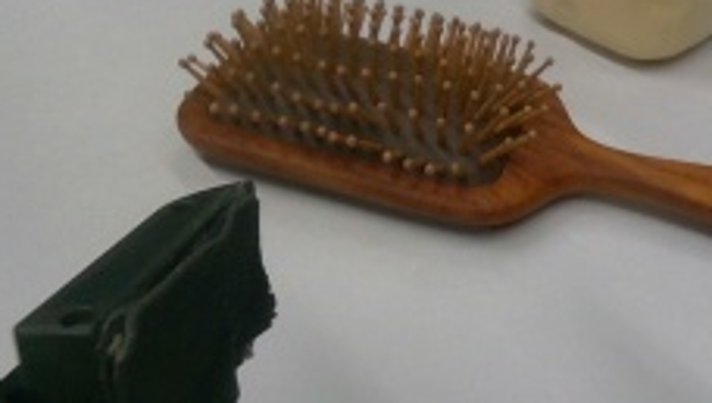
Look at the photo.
(1) What depth does the camera see the wooden hairbrush at pixel [438, 126] at? [centimetres] Just the number.
Solution: 21.1
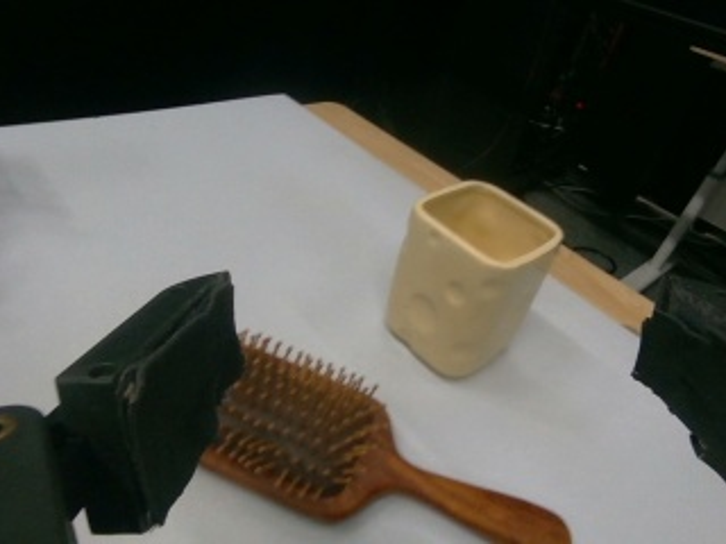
(2) What depth does the camera see the point at [620, 245] at? [centimetres] Just the number.
Solution: 180.9
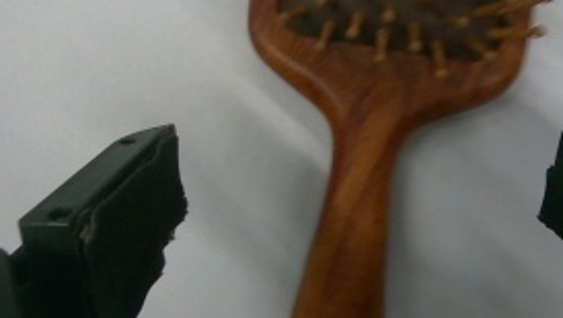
(3) What depth does the camera see the brush at pixel [397, 3] at? [centimetres] Just the number.
Solution: 11.5
